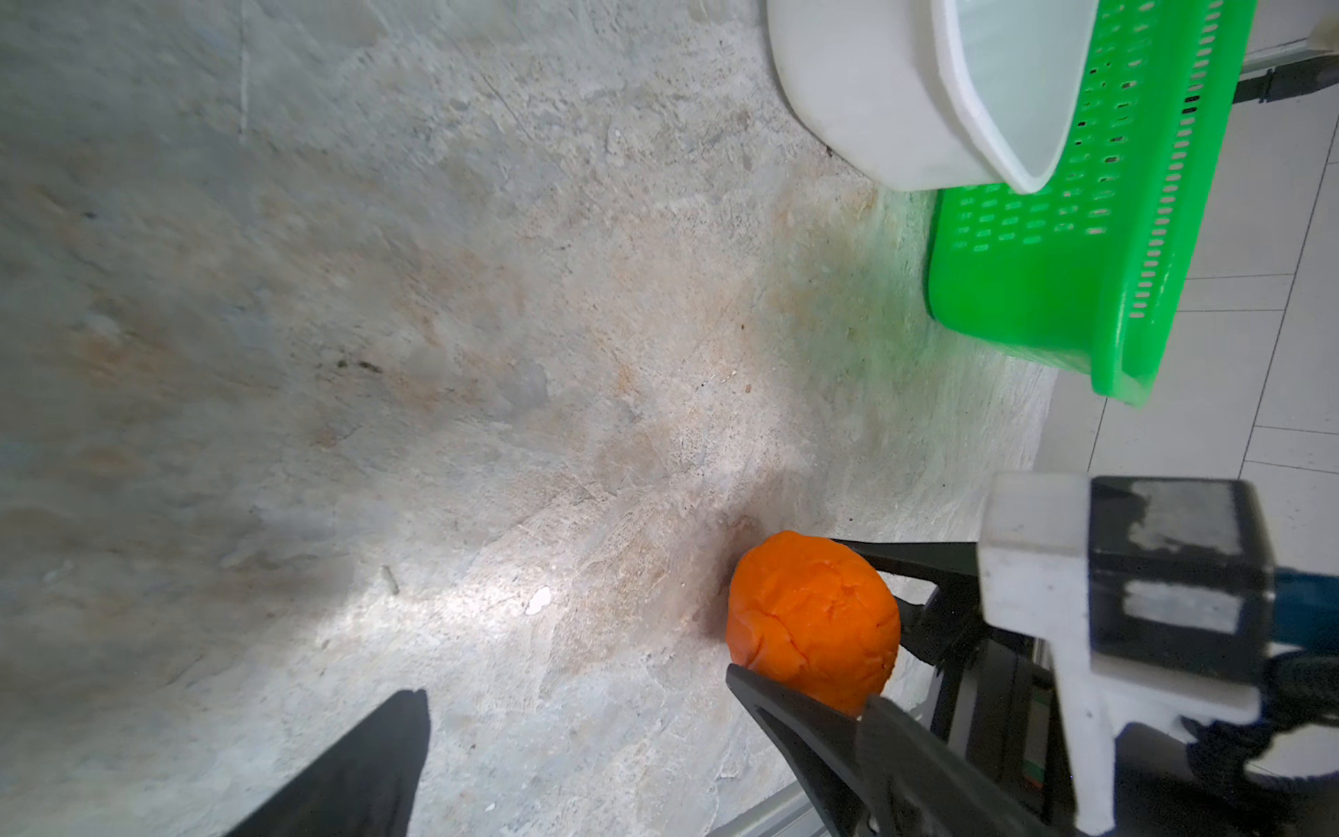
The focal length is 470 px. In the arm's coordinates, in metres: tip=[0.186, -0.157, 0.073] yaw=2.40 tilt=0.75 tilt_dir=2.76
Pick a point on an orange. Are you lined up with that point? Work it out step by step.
Orange: at (816, 623)
Going straight down, the gripper lands at: (512, 581)
Offset right in the picture ≈ 0.091 m
Offset up in the picture ≈ -0.029 m
Picture right, in the arm's axes = (cos(yaw), sin(yaw)) = (cos(2.40), sin(2.40)) = (-0.737, 0.675)
Picture up, in the arm's axes = (-sin(yaw), cos(yaw)) = (-0.675, -0.737)
Move = offset right · picture right + offset up · picture up = 0.091 · (-0.737, 0.675) + (-0.029) · (-0.675, -0.737) = (-0.047, 0.083) m
New position = tip + move = (0.186, -0.157) + (-0.047, 0.083) = (0.139, -0.074) m
Distance to move = √((-0.047)² + 0.083²) = 0.095 m
Lined up (within 0.02 m)? 0.095 ≥ 0.02, so no
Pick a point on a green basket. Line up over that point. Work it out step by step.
Green basket: at (1057, 268)
Going straight down, the gripper lands at: (512, 581)
Offset right in the picture ≈ 0.254 m
Offset up in the picture ≈ 0.094 m
Picture right, in the arm's axes = (cos(yaw), sin(yaw)) = (cos(2.40), sin(2.40)) = (-0.737, 0.675)
Picture up, in the arm's axes = (-sin(yaw), cos(yaw)) = (-0.675, -0.737)
Move = offset right · picture right + offset up · picture up = 0.254 · (-0.737, 0.675) + 0.094 · (-0.675, -0.737) = (-0.251, 0.102) m
New position = tip + move = (0.186, -0.157) + (-0.251, 0.102) = (-0.065, -0.055) m
Distance to move = √((-0.251)² + 0.102²) = 0.271 m
Lined up already (within 0.02 m)? 0.271 ≥ 0.02, so no
